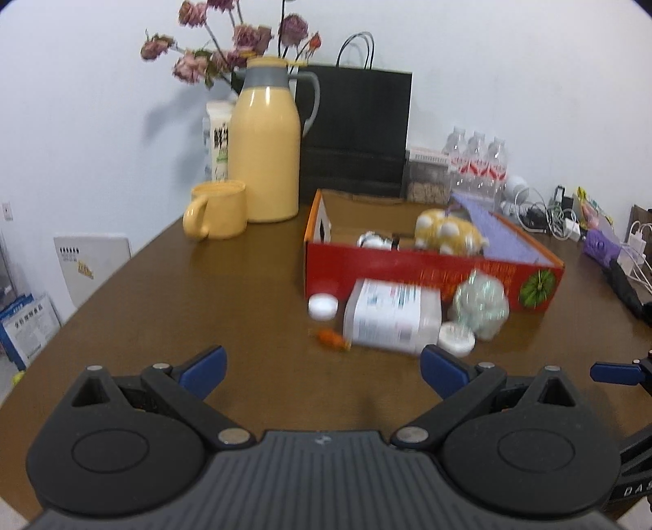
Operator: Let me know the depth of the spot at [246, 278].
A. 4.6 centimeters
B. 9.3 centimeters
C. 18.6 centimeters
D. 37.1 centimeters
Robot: D. 37.1 centimeters
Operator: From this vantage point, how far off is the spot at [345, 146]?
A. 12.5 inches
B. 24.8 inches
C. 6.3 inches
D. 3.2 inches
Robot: B. 24.8 inches
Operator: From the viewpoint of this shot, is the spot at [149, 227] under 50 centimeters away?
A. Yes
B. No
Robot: B. No
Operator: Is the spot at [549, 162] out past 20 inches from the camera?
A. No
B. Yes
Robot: B. Yes
